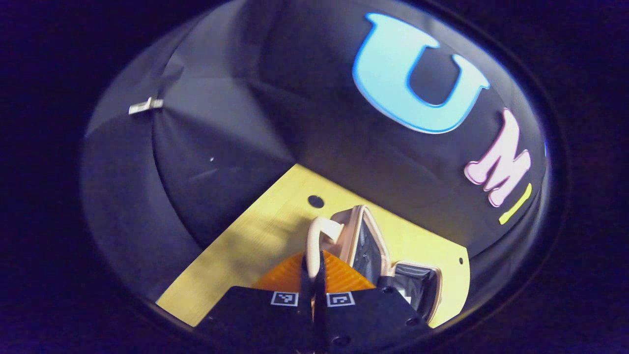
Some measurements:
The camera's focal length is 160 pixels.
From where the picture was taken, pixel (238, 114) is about 0.405 m away.
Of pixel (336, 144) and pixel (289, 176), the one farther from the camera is pixel (289, 176).
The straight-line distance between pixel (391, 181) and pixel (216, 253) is 0.523 m.
